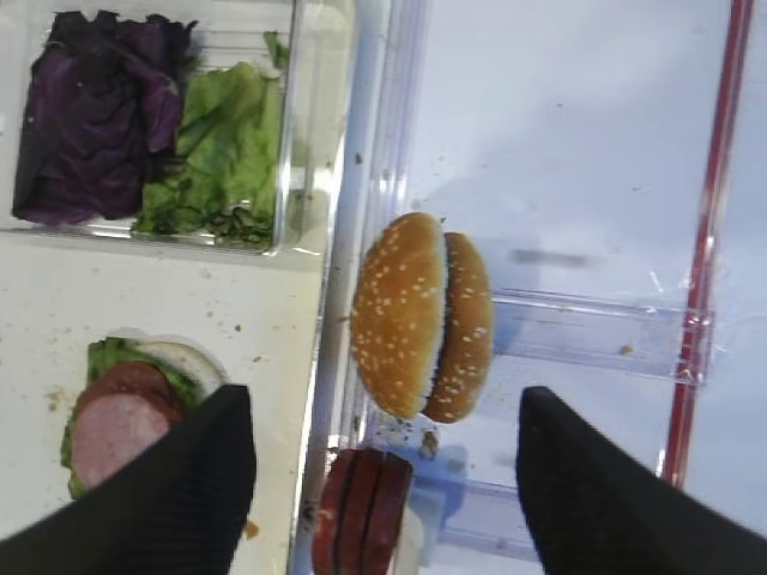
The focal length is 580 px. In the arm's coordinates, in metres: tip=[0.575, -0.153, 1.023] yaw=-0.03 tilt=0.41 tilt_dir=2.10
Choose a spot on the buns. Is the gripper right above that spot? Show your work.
Buns: at (422, 314)
Spot straight below the gripper: (451, 341)
Error right in the image: about -0.010 m
Error up in the image: about 0.013 m
Image right, in the arm's axes = (cos(yaw), sin(yaw)) = (cos(-0.03), sin(-0.03)) = (1.000, -0.030)
Image up, in the arm's axes = (-sin(yaw), cos(yaw)) = (0.030, 1.000)
Move = error right * image right + error up * image up = -0.010 * (1.000, -0.030) + 0.013 * (0.030, 1.000) = (-0.010, 0.013) m
Target = tip + move = (0.575, -0.153) + (-0.010, 0.013) = (0.565, -0.140) m
Length of the move = sqrt((-0.010)^2 + 0.013^2) = 0.016 m
Lined up (within 0.02 m)? 0.016 < 0.02, so yes
